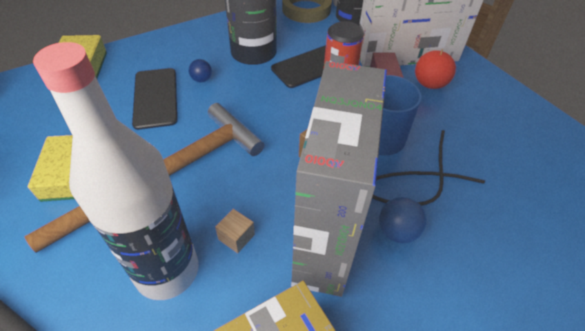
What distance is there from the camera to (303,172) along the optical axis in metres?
0.30

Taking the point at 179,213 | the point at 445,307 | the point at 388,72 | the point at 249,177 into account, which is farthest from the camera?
the point at 388,72

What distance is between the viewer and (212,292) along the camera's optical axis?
46.5cm

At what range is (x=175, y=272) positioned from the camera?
42.5 cm

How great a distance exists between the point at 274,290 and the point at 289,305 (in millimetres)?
90

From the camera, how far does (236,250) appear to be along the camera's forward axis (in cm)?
49.2

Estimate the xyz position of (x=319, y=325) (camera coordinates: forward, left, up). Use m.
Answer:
(0.369, -0.024, -0.146)

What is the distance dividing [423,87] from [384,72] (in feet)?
1.17

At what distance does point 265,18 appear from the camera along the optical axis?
67.8 centimetres

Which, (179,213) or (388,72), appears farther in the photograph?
(388,72)

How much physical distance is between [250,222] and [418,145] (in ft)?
0.97

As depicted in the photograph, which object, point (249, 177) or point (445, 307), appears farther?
point (249, 177)

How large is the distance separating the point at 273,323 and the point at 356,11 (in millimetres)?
640

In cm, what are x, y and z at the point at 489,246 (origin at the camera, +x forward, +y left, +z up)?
(51.0, -25.0, -10.3)

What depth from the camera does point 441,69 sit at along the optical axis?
0.66m

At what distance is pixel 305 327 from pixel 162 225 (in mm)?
160

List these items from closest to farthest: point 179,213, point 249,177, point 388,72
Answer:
point 179,213 → point 249,177 → point 388,72

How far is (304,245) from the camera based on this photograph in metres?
0.39

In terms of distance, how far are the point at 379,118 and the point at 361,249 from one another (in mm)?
216

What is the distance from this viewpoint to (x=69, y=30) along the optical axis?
224.4cm

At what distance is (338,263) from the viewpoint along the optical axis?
15.89 inches

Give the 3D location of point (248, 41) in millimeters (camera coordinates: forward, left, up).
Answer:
(701, 76, 217)
